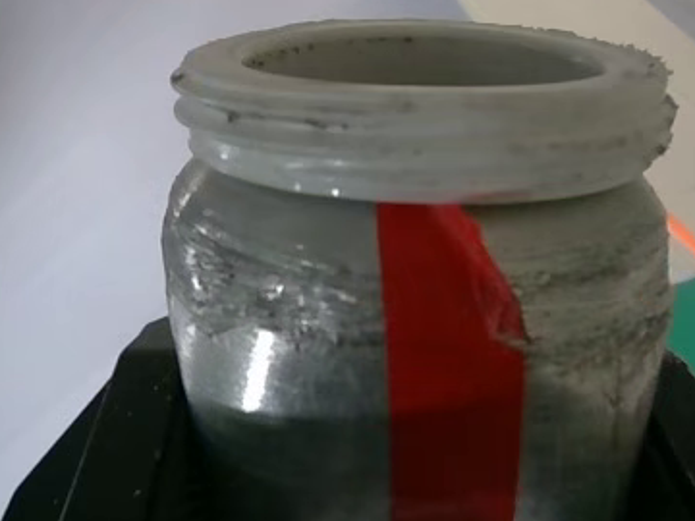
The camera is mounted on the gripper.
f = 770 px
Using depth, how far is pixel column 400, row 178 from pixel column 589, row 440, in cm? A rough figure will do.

3

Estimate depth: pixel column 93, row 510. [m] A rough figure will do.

0.06

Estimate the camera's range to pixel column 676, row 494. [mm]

64

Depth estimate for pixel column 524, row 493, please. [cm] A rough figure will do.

6

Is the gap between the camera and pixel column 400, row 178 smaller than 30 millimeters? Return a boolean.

False

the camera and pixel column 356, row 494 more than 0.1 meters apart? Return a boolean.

False

